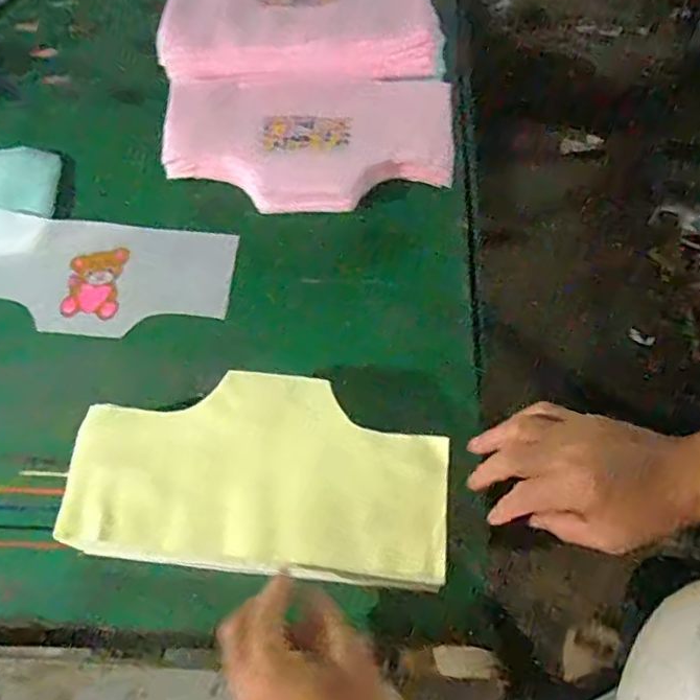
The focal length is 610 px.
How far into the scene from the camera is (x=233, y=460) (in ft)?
1.64

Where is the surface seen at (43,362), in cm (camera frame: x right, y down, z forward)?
(-31.0, 1.2, 61.3)

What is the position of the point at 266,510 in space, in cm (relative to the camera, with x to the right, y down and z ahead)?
(-6.6, 12.6, 48.4)

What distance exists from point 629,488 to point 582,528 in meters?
0.05

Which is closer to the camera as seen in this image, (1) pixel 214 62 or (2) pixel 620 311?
(1) pixel 214 62

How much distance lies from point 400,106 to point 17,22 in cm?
56.7

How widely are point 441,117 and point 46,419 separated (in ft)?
1.85

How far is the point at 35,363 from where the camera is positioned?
0.61 meters

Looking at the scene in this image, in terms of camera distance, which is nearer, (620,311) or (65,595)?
(65,595)

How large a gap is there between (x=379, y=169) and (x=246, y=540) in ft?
1.41

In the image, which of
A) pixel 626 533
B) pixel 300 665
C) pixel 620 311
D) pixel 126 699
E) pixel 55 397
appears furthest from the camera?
pixel 620 311

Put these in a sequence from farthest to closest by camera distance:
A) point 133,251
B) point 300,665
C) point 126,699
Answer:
point 133,251, point 126,699, point 300,665

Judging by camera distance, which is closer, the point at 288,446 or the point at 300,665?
the point at 300,665

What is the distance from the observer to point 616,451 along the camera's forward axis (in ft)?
1.49

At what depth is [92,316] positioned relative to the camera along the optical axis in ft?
2.08

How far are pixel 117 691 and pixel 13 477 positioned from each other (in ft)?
0.69

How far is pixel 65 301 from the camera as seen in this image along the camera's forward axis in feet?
2.10

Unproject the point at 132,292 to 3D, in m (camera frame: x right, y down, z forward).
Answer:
(-0.233, -0.063, 0.647)

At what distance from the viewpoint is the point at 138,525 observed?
478 millimetres

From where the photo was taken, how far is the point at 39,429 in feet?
1.92

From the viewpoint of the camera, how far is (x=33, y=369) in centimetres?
61.0

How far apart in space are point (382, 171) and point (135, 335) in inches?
12.93

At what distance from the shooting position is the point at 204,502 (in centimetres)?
48.5
